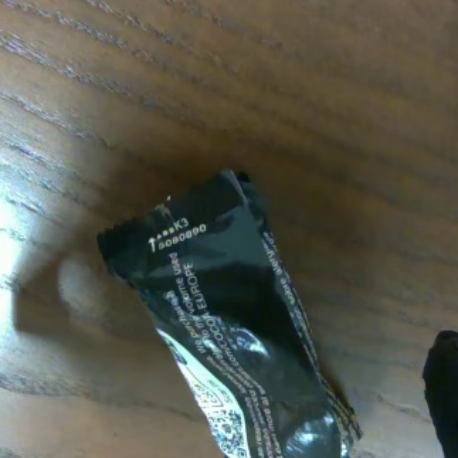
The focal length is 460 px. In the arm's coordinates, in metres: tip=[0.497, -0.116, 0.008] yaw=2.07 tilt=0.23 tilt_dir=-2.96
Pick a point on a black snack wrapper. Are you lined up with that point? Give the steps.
Black snack wrapper: pixel (193, 253)
Where the gripper would land: (198, 369)
Gap right in the image ≈ -0.001 m
Gap up in the image ≈ 0.026 m
Image right, in the arm's axes = (cos(yaw), sin(yaw)) = (cos(2.07), sin(2.07)) = (-0.479, 0.878)
Image up, in the arm's axes = (-sin(yaw), cos(yaw)) = (-0.878, -0.479)
Move = gap right × image right + gap up × image up = -0.001 × (-0.479, 0.878) + 0.026 × (-0.878, -0.479) = (-0.022, -0.013) m
Goal = tip + move = (0.497, -0.116) + (-0.022, -0.013) = (0.475, -0.129) m
Distance to move = √((-0.022)² + (-0.013)²) = 0.026 m
Lined up (within 0.02 m)? 0.026 ≥ 0.02, so no
